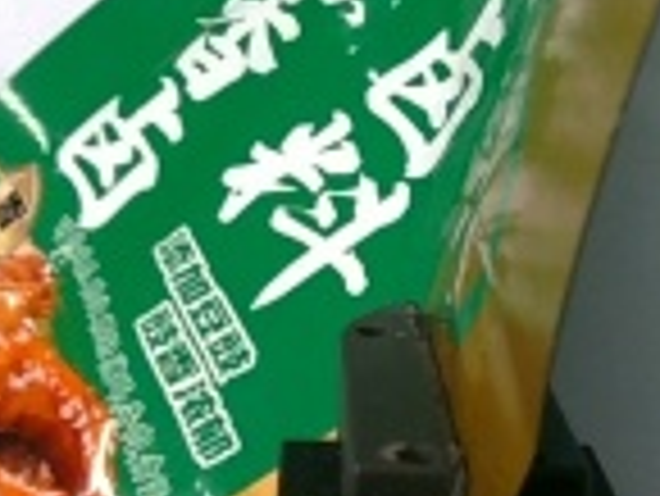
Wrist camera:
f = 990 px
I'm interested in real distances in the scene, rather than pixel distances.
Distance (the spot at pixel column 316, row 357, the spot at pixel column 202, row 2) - 7.8 cm
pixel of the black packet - black packet not found
